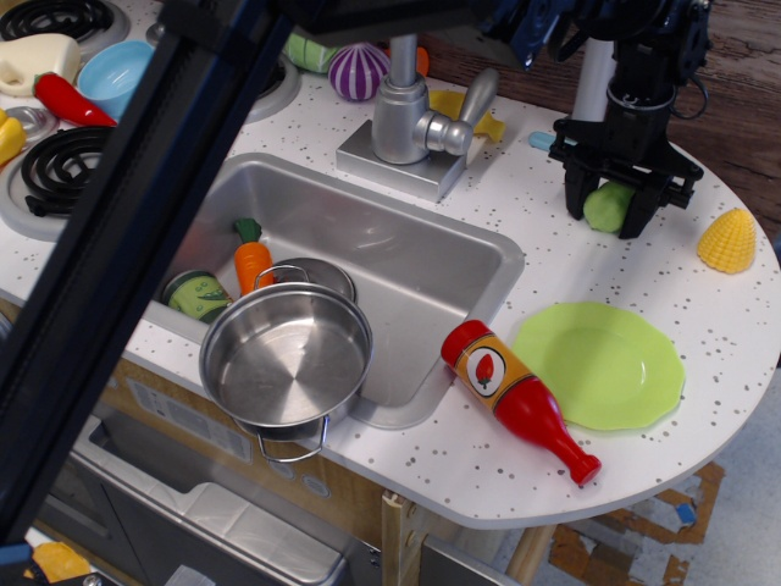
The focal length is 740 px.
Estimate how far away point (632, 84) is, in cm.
44.5
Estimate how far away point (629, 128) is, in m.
0.465
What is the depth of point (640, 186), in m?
0.490
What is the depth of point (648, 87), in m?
0.438
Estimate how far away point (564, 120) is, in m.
0.509
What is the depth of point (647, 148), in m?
0.478
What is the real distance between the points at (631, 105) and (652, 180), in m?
0.063
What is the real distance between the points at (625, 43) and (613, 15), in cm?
10.9
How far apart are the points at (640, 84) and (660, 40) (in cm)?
2.7
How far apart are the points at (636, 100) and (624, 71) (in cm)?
1.9
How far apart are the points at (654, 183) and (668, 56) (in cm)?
9.1
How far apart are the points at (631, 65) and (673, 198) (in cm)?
9.6
